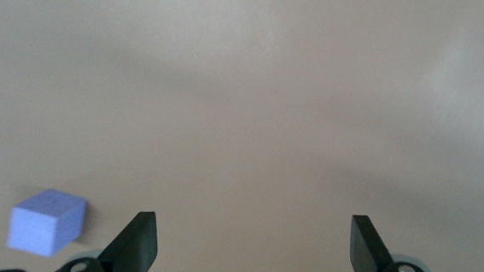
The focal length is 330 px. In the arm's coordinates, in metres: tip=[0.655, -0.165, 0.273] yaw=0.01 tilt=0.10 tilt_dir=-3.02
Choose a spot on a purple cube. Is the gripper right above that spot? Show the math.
Purple cube: at (47, 221)
Where the gripper would land: (287, 132)
Gap right in the picture ≈ -0.310 m
Gap up in the picture ≈ -0.106 m
Picture right, in the arm's axes = (cos(yaw), sin(yaw)) = (cos(0.01), sin(0.01)) = (1.000, 0.010)
Picture up, in the arm's axes = (-sin(yaw), cos(yaw)) = (-0.010, 1.000)
Move = gap right × picture right + gap up × picture up = -0.310 × (1.000, 0.010) + (-0.106) × (-0.010, 1.000) = (-0.309, -0.109) m
Goal = tip + move = (0.655, -0.165) + (-0.309, -0.109) = (0.346, -0.274) m
Distance to move = √((-0.309)² + (-0.109)²) = 0.328 m
Lined up (within 0.02 m)? 0.328 ≥ 0.02, so no
